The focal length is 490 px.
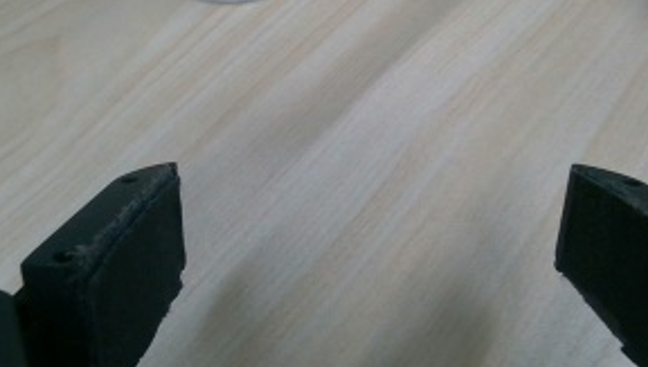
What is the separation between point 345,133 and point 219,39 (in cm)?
5.2

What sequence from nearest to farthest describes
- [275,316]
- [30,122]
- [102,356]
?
[102,356], [275,316], [30,122]

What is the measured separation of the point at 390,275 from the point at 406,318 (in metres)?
0.011

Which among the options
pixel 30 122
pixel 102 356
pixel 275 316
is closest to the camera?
pixel 102 356

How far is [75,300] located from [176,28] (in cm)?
11.3

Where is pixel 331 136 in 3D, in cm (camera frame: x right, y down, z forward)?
(0.2, -1.4, 13.9)

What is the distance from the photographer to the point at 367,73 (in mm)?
148

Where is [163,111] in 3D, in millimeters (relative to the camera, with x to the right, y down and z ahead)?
(-47, -21, 141)

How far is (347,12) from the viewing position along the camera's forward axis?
0.520 ft

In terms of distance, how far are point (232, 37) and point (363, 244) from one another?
0.078m

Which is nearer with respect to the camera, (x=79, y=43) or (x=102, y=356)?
(x=102, y=356)

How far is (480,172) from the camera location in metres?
0.135

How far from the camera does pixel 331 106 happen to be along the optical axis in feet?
0.469

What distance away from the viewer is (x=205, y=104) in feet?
0.467

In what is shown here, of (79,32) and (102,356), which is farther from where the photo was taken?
(79,32)

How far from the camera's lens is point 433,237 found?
127mm

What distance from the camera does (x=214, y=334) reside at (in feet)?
0.382

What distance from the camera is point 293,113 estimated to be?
0.142m

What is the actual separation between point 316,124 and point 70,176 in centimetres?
6.9

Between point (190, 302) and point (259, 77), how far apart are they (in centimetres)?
6.8

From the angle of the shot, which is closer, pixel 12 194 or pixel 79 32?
pixel 12 194

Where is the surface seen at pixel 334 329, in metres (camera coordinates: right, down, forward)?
(0.002, 0.035, 0.117)

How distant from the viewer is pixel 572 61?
0.152 metres
